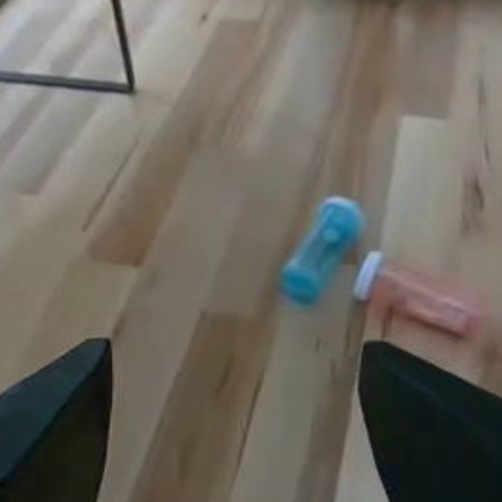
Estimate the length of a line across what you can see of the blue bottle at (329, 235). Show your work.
Actual size ≈ 6.5 cm
Edges: (293, 297), (351, 201)
Size in the image = √((351 − 293)² + (297 − 201)²) = 112 px
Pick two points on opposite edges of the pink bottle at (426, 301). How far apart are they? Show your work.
Actual size ≈ 6.2 cm
Edges: (361, 273), (478, 323)
Size in the image = √((478 − 361)² + (323 − 273)²) = 127 px
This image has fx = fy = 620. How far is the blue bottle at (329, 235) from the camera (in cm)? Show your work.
Depth = focal length × actual size / size in the image = 620 × 6.5 / 112 = 36.0 cm
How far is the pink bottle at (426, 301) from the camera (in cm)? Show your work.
Depth = focal length × actual size / size in the image = 620 × 6.2 / 127 = 30.3 cm
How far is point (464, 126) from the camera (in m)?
0.42
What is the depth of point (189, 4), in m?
0.57
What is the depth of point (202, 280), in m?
0.35
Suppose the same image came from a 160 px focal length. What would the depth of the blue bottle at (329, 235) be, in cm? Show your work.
Depth = focal length × actual size / size in the image = 160 × 6.5 / 112 = 9.3 cm
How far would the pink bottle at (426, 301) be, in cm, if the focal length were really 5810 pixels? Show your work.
Depth = focal length × actual size / size in the image = 5810 × 6.2 / 127 = 283.6 cm
